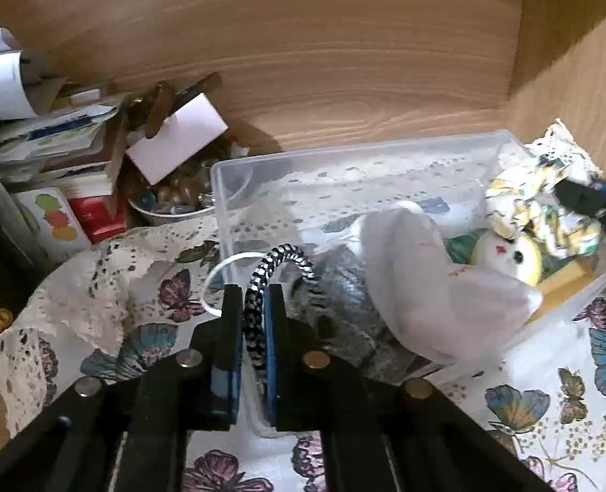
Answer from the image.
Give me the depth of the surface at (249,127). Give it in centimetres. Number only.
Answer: 30.5
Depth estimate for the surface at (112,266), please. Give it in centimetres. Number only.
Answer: 17.7
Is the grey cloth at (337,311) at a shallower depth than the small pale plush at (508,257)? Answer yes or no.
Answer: Yes
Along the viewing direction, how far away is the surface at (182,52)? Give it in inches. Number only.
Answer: 9.0
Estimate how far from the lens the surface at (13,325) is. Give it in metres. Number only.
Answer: 0.122
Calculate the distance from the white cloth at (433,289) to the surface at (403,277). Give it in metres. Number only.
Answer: 0.016
